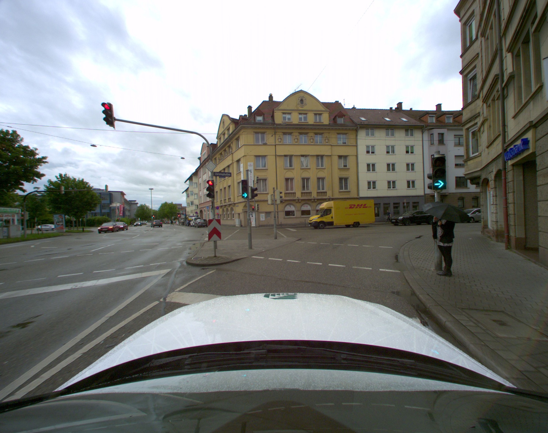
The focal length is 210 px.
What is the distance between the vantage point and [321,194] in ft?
96.0

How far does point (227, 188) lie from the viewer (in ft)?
110

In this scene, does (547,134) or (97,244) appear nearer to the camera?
(547,134)

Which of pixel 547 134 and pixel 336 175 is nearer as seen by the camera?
pixel 547 134

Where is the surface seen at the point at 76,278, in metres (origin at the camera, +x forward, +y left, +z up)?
(5.38, 5.29, -1.63)

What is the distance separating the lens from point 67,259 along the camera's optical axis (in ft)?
26.5

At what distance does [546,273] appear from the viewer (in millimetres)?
4580

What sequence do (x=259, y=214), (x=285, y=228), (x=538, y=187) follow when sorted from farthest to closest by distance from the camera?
(x=259, y=214)
(x=285, y=228)
(x=538, y=187)

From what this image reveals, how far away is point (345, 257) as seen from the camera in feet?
24.1

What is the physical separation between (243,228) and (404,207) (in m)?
27.9

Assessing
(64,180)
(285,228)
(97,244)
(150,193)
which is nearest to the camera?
(97,244)

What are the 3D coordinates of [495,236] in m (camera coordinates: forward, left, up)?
(9.45, -10.04, -0.94)

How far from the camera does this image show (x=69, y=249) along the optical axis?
11426 millimetres

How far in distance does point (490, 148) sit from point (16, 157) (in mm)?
34555

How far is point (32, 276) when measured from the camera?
226 inches

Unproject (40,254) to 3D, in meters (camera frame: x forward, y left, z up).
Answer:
(9.89, 11.46, -1.85)

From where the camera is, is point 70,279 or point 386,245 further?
point 386,245

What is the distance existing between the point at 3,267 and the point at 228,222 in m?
27.8

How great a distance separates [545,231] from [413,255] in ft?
9.76

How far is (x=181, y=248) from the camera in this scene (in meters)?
10.1

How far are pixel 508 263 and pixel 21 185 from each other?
34.2 m

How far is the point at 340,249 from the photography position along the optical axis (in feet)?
29.1

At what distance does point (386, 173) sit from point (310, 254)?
28.0m
